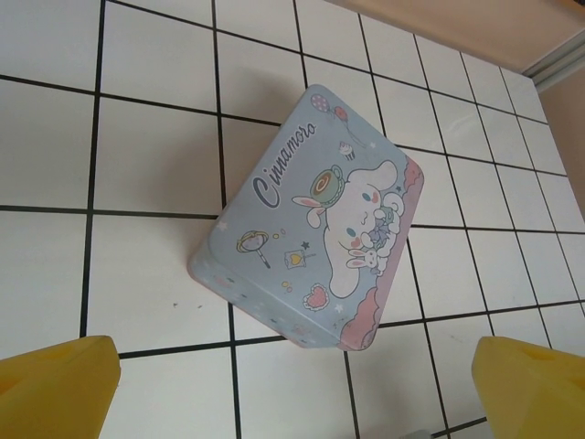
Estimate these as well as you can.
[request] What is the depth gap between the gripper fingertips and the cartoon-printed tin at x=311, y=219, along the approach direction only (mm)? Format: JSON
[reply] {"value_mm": 153}
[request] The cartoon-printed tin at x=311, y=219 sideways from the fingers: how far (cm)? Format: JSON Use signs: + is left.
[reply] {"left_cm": -1.2}
